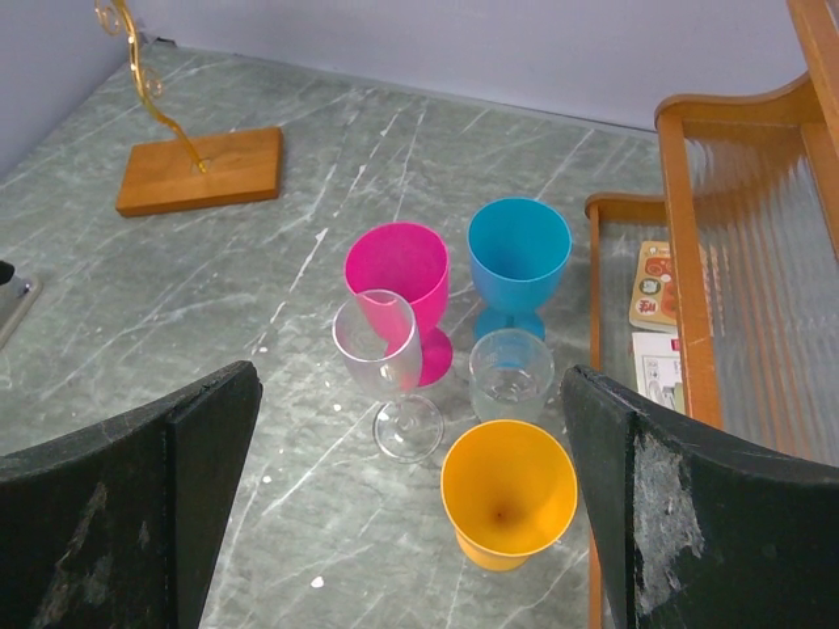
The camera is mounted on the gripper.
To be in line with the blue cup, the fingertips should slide 8 cm right.
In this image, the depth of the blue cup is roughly 46 cm.
